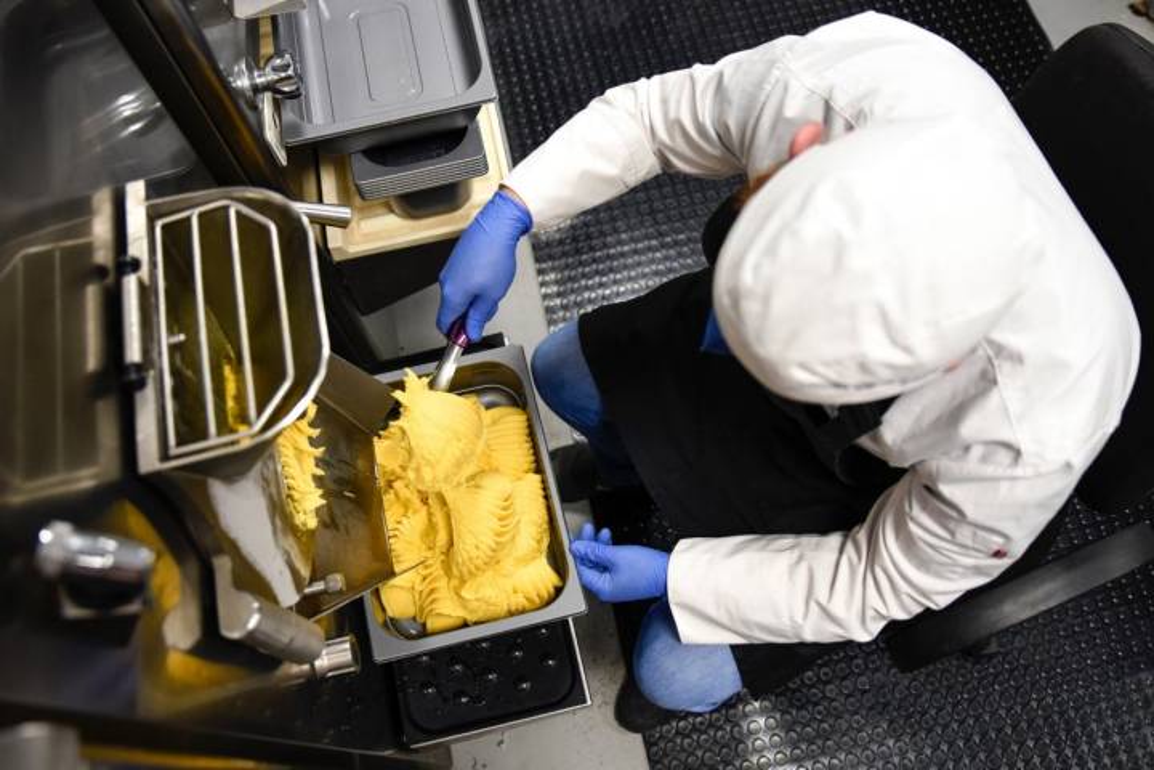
(1) Please check if the grey plastic container seen at [560, 557]'s width goes beyond 1 foot.
A: No
B: Yes
Solution: A
(2) In this image, which is closer: the blue latex glove seen at [483, 265] or the dark shoe seen at [638, 709]?
A: the blue latex glove
B: the dark shoe
Solution: A
(3) Work out how far the grey plastic container seen at [560, 557] is from the camera's viewpoint.
A: 7.9 feet
B: 15.1 feet
C: 4.2 feet
D: 2.2 feet
Solution: C
